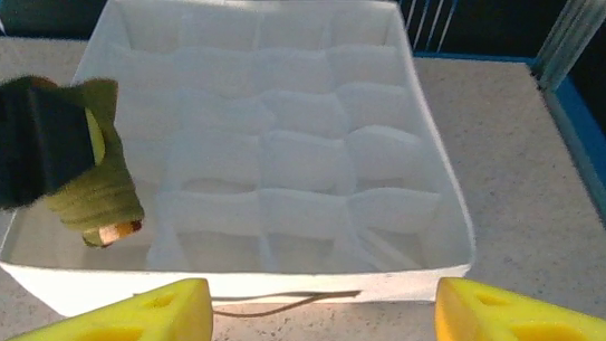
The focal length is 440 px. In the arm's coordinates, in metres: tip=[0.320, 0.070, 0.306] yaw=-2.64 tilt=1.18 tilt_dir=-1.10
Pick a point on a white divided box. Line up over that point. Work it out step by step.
White divided box: at (289, 167)
Spot straight below the gripper: below the image
Offset right in the image ≈ -0.011 m
Offset up in the image ≈ 0.199 m
Image right, in the arm's axes = (cos(yaw), sin(yaw)) = (cos(-2.64), sin(-2.64)) = (-0.877, -0.481)
Image up, in the arm's axes = (-sin(yaw), cos(yaw)) = (0.481, -0.877)
Move = offset right × image right + offset up × image up = -0.011 × (-0.877, -0.481) + 0.199 × (0.481, -0.877) = (0.105, -0.169) m
Goal = tip + move = (0.320, 0.070) + (0.105, -0.169) = (0.425, -0.099) m
Length of the move = √(0.105² + (-0.169)²) = 0.199 m
Lined up already (within 0.02 m)? 0.199 ≥ 0.02, so no
